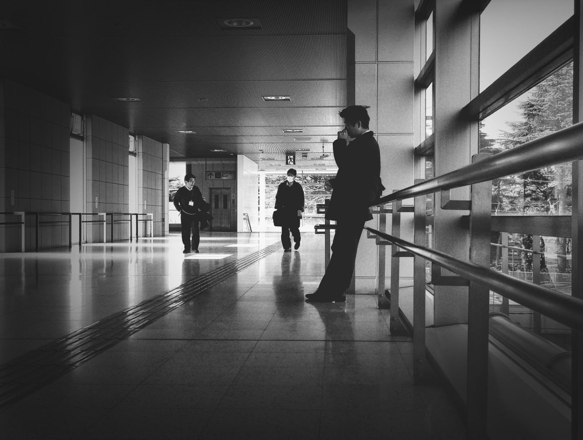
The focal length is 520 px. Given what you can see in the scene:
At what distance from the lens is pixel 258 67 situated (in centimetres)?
1038

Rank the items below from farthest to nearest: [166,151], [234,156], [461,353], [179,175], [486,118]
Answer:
1. [179,175]
2. [234,156]
3. [166,151]
4. [486,118]
5. [461,353]

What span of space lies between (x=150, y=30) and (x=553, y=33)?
23.8 feet

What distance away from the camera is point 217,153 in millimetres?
24891

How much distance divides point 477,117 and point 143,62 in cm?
781

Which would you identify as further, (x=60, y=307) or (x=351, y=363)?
(x=60, y=307)

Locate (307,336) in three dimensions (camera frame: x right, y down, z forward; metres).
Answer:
(0.11, 0.79, 3.56)

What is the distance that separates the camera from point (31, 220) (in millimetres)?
12250

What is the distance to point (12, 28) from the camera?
8.34 m

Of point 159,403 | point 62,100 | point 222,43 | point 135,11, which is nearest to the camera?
point 159,403

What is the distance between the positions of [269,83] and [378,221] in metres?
6.80

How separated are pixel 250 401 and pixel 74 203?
1397cm

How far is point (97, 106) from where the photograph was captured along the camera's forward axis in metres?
14.1

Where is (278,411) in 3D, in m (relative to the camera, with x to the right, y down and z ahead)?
(-0.05, 0.79, 2.17)

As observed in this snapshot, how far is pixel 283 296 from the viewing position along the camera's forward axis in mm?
5312

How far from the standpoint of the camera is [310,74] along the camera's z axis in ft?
35.9

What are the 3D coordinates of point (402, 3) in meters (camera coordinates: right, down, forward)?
(1.22, -2.38, 5.78)

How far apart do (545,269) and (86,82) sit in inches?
432

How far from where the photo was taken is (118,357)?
9.80 feet

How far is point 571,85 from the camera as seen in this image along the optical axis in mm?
2354

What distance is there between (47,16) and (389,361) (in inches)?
296

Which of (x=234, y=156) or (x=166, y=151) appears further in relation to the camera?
(x=234, y=156)

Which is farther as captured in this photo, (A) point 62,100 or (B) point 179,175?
(B) point 179,175
